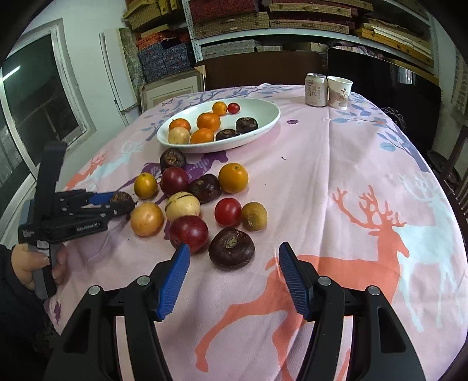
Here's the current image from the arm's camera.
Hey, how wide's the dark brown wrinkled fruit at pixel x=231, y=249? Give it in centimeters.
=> 4.1 cm.
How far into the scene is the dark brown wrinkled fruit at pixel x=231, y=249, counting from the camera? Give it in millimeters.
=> 154 mm.
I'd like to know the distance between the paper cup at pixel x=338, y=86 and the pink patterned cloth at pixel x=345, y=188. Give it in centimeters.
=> 32.7 cm.
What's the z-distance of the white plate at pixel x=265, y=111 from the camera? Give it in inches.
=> 14.2 in.
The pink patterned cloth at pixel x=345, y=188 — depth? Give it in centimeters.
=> 20.1 cm.
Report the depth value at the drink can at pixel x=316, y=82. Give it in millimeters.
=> 361 mm.
